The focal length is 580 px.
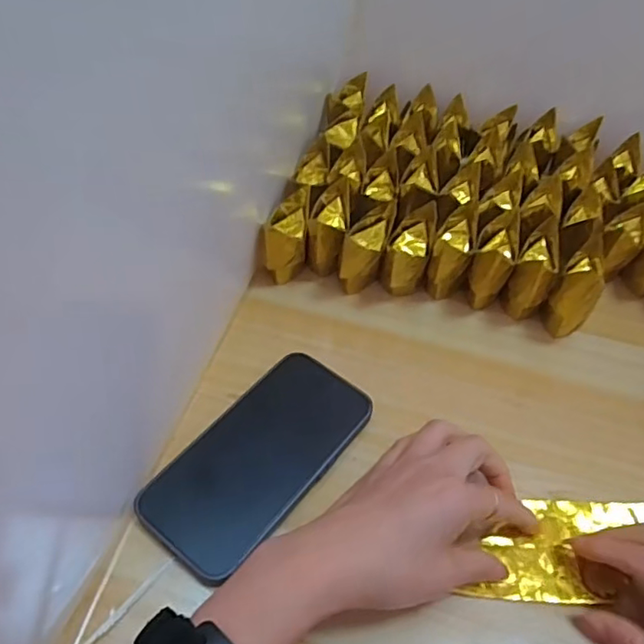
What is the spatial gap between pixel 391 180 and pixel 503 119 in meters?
0.141

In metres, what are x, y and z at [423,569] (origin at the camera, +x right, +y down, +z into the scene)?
(0.048, 0.117, 0.274)

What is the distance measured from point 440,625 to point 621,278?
32.7 centimetres

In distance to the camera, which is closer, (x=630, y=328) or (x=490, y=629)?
(x=490, y=629)

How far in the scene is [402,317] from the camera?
1.450 feet

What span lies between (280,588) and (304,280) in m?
0.258

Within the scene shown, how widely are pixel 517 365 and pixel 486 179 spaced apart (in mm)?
165

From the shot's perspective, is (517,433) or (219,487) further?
(517,433)

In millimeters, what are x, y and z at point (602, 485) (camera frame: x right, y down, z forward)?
(179, 105, 370)

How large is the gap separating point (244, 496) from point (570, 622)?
7.41 inches

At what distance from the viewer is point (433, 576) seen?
0.910 feet

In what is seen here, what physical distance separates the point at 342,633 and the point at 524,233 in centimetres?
30.8

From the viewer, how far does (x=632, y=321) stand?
461 millimetres

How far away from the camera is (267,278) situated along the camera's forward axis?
0.456 metres

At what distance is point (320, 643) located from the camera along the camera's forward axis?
0.968 ft

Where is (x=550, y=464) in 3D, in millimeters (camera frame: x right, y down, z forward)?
(150, 93, 380)

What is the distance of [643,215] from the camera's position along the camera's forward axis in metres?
0.462

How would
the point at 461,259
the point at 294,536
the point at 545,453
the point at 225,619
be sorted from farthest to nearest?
the point at 461,259
the point at 545,453
the point at 294,536
the point at 225,619

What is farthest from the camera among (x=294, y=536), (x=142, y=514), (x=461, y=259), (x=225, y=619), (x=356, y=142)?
(x=356, y=142)

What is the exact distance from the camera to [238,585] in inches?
10.39

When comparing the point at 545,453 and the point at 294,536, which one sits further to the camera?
the point at 545,453

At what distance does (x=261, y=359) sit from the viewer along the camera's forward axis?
0.413 m

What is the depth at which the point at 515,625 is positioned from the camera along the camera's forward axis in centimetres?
30.4
